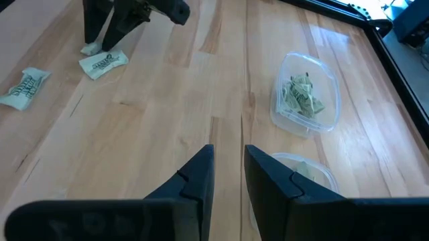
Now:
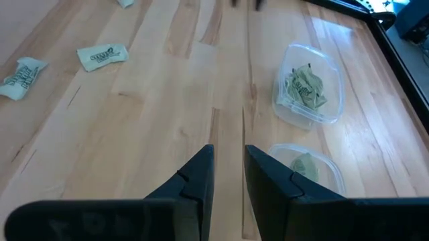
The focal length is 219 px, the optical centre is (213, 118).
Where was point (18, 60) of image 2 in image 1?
[23, 71]
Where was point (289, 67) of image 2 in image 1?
[287, 75]
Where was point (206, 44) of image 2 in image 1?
[205, 52]
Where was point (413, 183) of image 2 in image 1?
[408, 190]
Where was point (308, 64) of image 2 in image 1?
[306, 73]
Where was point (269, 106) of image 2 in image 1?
[267, 114]
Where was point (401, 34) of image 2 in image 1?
[400, 38]
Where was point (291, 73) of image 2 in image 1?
[289, 80]
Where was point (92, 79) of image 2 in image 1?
[94, 89]
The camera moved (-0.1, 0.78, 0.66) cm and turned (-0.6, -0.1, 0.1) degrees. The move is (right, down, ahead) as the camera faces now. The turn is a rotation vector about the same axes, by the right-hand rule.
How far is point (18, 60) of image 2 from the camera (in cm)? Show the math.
In image 1: (23, 71)
Lens distortion: small
Corrected for the turn = (23, 71) rotated by (0.6, 0.1, -0.1) degrees = (23, 69)
Disparity in y = 69 - 60 = 9 px, too small to triangulate
Depth ~ 25.2 cm
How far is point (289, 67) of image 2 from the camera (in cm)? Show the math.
In image 1: (287, 75)
Lens distortion: small
Corrected for the turn = (287, 75) rotated by (0.6, 0.1, -0.1) degrees = (288, 72)
Disparity in y = 72 - 67 = 5 px, too small to triangulate
Depth ~ 35.5 cm
